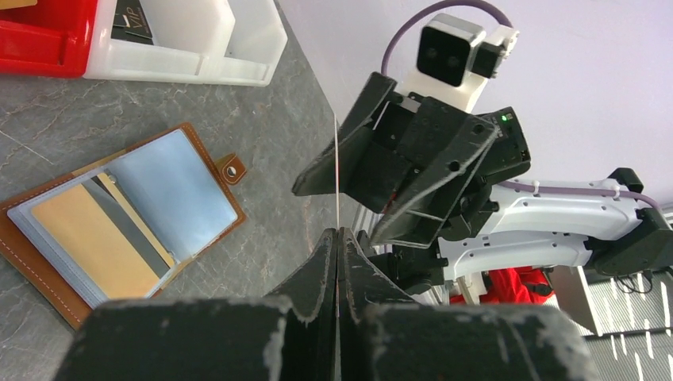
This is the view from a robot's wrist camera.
**Question:** Farther one, the spot at pixel (640, 213) or the spot at pixel (433, 48)?
**Answer:** The spot at pixel (640, 213).

**Question:** the camera and the spot at pixel (71, 160) less than 100mm apart?
**Answer:** No.

**Question:** Measure how far the spot at pixel (278, 260) and the spot at pixel (433, 48) are from each other. Roughly is fine.
**Answer:** Approximately 282mm.

**Question:** how far away is the spot at pixel (427, 59) from the camera in this shot
Roughly is fine.
**Answer:** Approximately 270mm.

**Question:** Depth estimate for the spot at pixel (148, 286), please. Roughly is fine.
**Answer:** Approximately 242mm.

**Question:** Give me the range from the camera to the spot at pixel (278, 260). Roughly is fine.
**Answer:** Approximately 407mm.

**Question:** How far away from the viewer does the spot at pixel (589, 263) sit? Roughly is fine.
**Answer:** Approximately 452mm.

